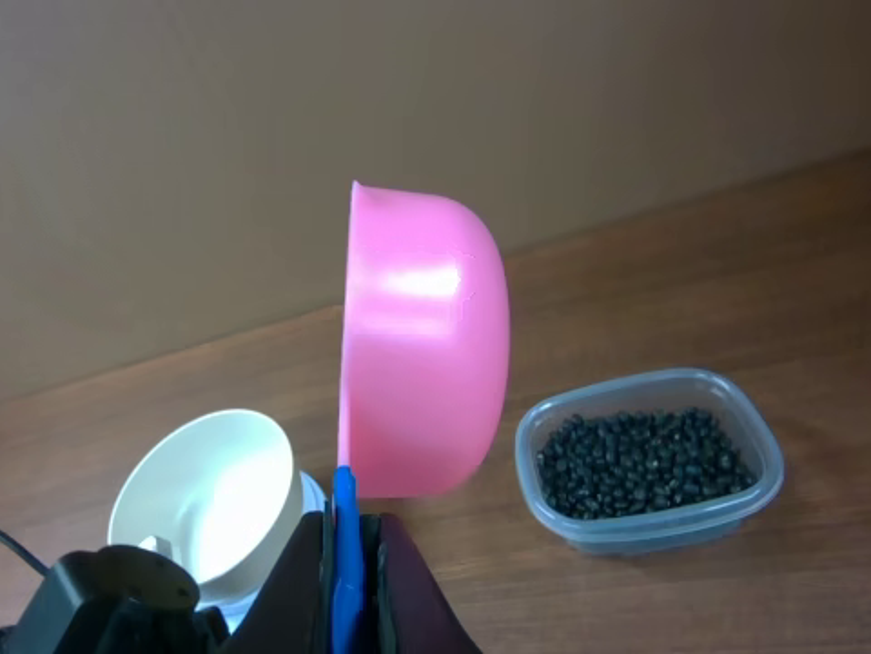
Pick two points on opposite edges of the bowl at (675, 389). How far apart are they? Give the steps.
True span ≈ 16.0 cm
Edges: (522, 488), (773, 437)
Span in pixels = √((773 − 522)² + (488 − 437)²) = 256 px
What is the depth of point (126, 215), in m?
0.687
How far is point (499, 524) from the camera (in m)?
0.476
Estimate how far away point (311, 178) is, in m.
0.654
